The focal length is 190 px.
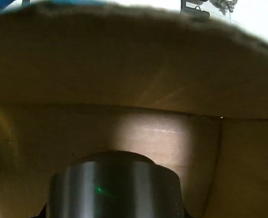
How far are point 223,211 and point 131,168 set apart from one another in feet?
0.360

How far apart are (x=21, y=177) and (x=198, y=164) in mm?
156

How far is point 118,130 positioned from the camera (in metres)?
0.140

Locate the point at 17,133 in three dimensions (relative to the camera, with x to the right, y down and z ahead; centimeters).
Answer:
(-9.5, 1.6, 13.1)

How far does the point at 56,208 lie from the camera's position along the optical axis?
0.218 ft

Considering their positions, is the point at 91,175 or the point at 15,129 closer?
the point at 91,175

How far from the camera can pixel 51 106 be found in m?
0.133

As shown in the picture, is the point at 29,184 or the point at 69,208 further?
the point at 29,184

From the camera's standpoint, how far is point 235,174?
0.127 metres

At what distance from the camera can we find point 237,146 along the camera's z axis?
0.132 metres

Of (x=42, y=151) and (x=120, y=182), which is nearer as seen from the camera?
(x=120, y=182)

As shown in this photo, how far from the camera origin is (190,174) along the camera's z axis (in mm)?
147

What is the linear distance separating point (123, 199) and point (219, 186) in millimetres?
115

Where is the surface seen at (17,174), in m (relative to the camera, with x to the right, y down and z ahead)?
(-0.104, 0.054, 0.134)

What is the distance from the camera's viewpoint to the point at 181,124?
0.143 meters

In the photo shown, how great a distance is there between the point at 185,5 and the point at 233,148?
2.846 ft

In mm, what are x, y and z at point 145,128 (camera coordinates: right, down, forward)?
(8, 14, 141)

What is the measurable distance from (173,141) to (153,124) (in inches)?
0.86

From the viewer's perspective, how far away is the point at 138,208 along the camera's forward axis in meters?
0.062

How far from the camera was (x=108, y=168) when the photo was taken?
0.070 meters
